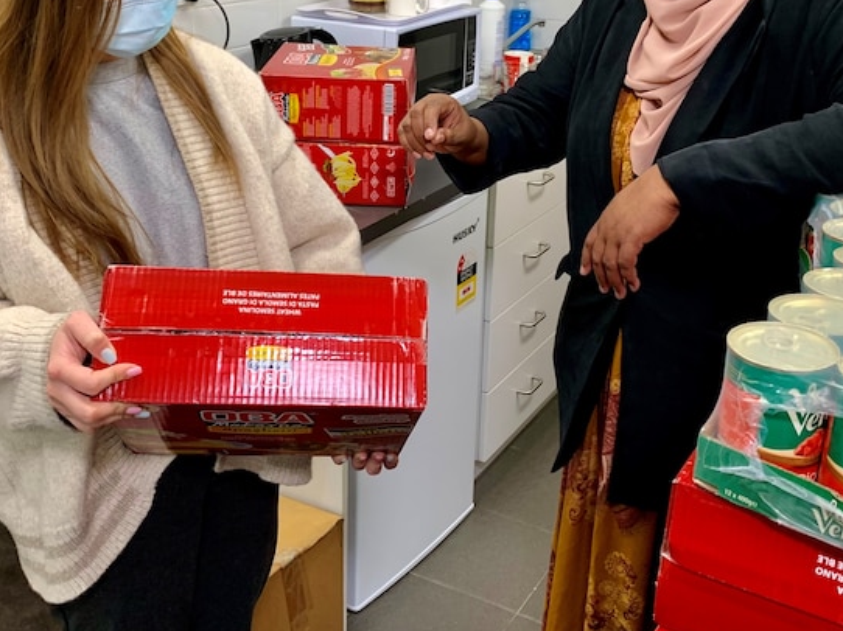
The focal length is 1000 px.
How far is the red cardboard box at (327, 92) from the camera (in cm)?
189.8
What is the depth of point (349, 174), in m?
1.934
